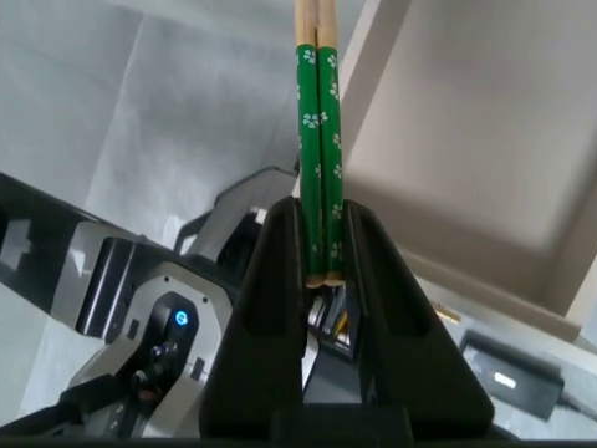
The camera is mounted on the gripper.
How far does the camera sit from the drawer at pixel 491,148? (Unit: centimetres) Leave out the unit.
57.9

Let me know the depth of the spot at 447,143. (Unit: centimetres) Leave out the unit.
59.8

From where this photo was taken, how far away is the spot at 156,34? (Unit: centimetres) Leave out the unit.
119.1

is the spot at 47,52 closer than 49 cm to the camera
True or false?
false

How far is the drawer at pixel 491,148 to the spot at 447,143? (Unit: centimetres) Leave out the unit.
6.0

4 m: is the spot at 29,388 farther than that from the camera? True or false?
false

